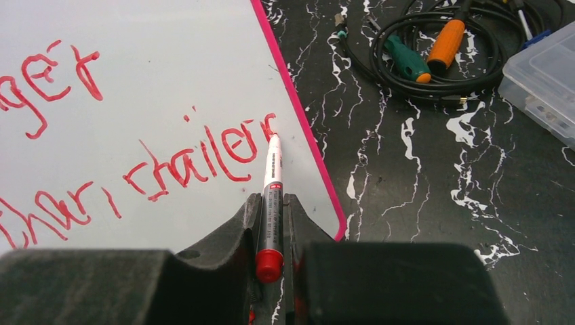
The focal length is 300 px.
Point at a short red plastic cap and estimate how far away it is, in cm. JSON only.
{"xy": [268, 257], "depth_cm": 10.3}
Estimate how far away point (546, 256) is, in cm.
23.5
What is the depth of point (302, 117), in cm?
21.6
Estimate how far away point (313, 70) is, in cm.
39.9
